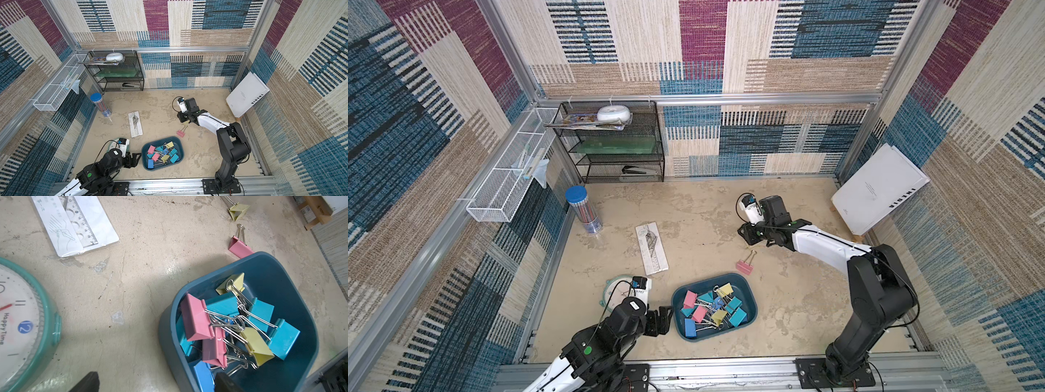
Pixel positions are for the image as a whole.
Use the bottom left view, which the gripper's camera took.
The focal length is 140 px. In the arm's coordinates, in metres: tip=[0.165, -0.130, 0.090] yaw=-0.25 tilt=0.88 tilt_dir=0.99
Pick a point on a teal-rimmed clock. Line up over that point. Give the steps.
Teal-rimmed clock: at (6, 319)
Where the gripper would land: (137, 369)
Error right in the image ≈ -0.111 m
Error up in the image ≈ 0.040 m
Image right, in the arm's axes = (cos(yaw), sin(yaw)) = (cos(-0.25), sin(-0.25)) = (0.969, -0.247)
Image up, in the arm's axes = (-sin(yaw), cos(yaw)) = (0.247, 0.969)
Move = error right * image right + error up * image up = -0.111 * (0.969, -0.247) + 0.040 * (0.247, 0.969) = (-0.098, 0.066) m
New position = tip + move = (0.165, -0.130) + (-0.098, 0.066) = (0.067, -0.064) m
Distance to move = sqrt((-0.098)^2 + 0.066^2) = 0.118 m
Lined up already (within 0.02 m)? 0.118 >= 0.02, so no
